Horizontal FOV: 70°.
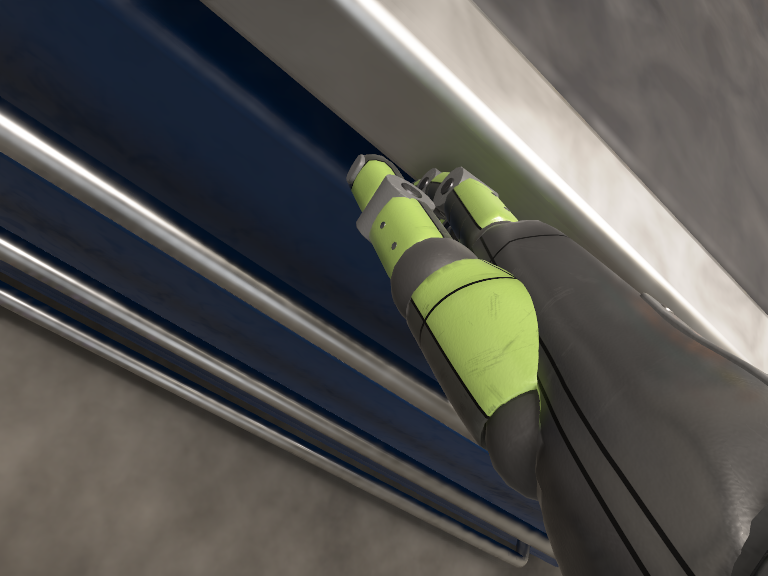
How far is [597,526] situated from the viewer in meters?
0.07

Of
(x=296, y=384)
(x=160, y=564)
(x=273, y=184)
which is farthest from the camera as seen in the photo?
(x=160, y=564)

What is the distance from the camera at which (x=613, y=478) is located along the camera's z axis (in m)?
0.07

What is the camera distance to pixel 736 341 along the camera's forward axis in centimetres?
26.3

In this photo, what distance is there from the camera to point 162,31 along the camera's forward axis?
28.5 centimetres

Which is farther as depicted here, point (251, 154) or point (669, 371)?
point (251, 154)

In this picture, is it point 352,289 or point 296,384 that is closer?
point 352,289

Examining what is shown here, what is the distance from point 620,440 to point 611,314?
0.03 m

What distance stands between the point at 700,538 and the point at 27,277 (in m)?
0.87

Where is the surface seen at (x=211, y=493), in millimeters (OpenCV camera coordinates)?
(-294, 350, 940)

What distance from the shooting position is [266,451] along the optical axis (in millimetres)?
1009

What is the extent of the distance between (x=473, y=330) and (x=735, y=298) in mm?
228

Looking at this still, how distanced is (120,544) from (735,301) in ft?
2.97

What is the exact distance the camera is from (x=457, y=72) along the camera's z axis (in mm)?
188

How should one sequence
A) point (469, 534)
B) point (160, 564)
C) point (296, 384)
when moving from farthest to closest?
point (469, 534)
point (160, 564)
point (296, 384)

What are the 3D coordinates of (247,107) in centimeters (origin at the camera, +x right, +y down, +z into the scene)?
(-7.6, -10.0, 30.7)

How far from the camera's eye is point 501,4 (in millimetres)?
212

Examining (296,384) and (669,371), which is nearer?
(669,371)

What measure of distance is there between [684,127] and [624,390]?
25.3 cm

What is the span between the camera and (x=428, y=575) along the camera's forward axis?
1147 mm

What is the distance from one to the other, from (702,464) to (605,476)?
0.01 m

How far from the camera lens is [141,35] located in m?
0.29

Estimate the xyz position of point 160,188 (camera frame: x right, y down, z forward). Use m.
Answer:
(-0.168, -0.075, 0.415)
